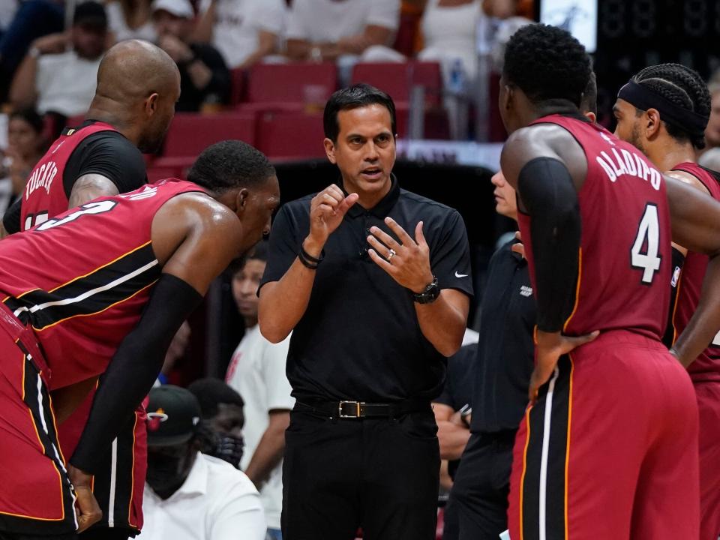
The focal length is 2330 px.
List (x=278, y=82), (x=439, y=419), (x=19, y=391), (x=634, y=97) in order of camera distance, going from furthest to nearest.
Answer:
(x=278, y=82) → (x=439, y=419) → (x=634, y=97) → (x=19, y=391)

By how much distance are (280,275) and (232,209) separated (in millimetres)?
719

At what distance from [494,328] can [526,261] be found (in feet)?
0.94

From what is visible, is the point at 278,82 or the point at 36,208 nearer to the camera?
the point at 36,208

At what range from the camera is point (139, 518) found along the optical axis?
7840mm

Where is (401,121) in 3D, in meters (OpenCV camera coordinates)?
(0.32, -1.15, 17.97)

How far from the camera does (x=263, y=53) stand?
21906mm

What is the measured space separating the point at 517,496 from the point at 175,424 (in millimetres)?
3318

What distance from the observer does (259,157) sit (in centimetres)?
777

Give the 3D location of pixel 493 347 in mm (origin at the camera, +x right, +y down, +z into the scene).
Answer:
(500, 290, 8703)

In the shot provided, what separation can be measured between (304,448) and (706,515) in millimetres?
1383

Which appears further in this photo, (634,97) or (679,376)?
(634,97)

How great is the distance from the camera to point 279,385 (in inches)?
444

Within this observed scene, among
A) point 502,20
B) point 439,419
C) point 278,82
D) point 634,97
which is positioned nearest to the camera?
point 634,97

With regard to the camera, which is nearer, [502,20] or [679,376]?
[679,376]

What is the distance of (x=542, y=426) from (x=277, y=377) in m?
4.88

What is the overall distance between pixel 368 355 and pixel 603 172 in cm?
163

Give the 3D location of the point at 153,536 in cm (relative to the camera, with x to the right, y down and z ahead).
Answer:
(-86, 111, 966)

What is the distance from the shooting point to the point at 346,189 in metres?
8.58

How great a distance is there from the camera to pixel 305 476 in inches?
313

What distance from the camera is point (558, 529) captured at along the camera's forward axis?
254 inches

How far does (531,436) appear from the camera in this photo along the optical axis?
6652mm

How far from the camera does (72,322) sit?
6.78 m
